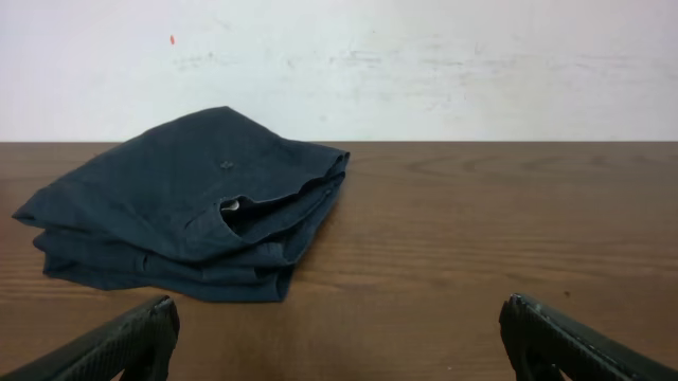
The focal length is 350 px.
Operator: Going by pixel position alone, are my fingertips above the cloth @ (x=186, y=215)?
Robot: no
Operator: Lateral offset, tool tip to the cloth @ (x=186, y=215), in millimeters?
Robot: left: 131 mm
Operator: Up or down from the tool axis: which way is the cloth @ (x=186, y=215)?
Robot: down
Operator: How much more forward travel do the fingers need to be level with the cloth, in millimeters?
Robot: 181 mm
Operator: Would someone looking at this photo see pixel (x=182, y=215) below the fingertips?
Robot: no
